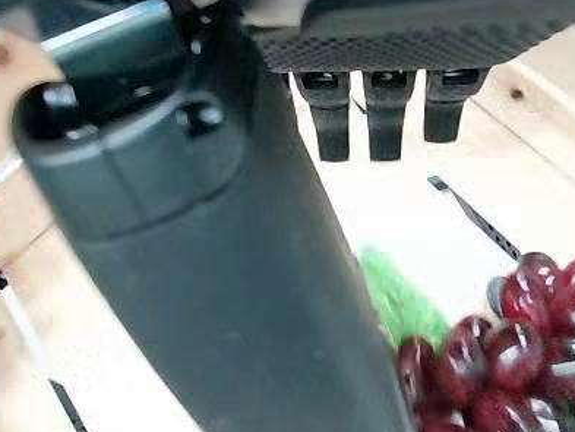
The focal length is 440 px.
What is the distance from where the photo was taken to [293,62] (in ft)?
0.277

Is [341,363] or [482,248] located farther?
[482,248]

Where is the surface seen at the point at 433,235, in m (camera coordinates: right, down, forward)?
(0.080, 0.010, 0.235)

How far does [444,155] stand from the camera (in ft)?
0.801

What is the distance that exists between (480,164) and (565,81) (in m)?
0.064

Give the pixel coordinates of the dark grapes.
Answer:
(509, 371)

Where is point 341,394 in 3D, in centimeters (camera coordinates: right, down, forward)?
(0.9, 2.9, 7.2)

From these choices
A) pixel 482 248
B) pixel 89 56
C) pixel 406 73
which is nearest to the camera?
pixel 89 56

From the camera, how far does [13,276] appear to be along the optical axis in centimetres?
30.5

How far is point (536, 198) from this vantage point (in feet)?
0.727

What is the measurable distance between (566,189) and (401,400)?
189 mm

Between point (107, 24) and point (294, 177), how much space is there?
0.094 feet

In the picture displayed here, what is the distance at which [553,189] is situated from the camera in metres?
0.220

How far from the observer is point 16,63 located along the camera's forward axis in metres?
0.257

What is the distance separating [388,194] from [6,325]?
25.1cm

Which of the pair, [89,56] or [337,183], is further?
[337,183]

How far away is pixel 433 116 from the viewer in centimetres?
14.3

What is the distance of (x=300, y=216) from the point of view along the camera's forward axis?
0.204ft
